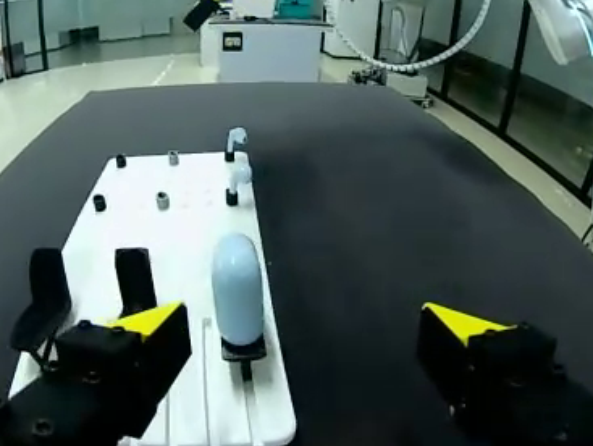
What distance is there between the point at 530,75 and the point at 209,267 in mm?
3023

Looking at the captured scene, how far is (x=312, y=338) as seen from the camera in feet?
0.622

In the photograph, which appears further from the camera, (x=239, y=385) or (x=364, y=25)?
(x=364, y=25)

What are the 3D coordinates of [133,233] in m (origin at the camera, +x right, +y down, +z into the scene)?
(-0.128, 0.011, 0.247)

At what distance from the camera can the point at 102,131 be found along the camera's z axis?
1.398 feet

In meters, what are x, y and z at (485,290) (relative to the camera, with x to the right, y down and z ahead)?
(0.137, 0.053, 0.220)

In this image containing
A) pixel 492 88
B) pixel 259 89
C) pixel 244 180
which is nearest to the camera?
pixel 244 180

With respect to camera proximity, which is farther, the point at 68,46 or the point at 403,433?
the point at 68,46

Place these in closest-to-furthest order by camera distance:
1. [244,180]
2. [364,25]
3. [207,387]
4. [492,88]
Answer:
1. [207,387]
2. [244,180]
3. [492,88]
4. [364,25]

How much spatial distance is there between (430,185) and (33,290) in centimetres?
36.3

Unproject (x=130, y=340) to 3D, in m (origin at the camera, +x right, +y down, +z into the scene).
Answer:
(-0.042, 0.030, 0.075)

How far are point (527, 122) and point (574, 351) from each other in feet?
9.413

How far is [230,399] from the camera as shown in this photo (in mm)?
151

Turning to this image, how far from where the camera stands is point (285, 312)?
0.672 ft

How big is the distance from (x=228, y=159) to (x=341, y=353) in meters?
0.236

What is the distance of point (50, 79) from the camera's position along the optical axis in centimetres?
335.6

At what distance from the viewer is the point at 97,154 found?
36.4 cm

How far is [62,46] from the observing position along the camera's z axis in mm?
3713

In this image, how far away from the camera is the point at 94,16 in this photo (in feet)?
11.840

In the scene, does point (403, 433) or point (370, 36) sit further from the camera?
point (370, 36)

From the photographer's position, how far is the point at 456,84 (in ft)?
10.153

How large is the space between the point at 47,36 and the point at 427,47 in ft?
17.965

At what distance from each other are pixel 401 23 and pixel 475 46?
79.7 cm
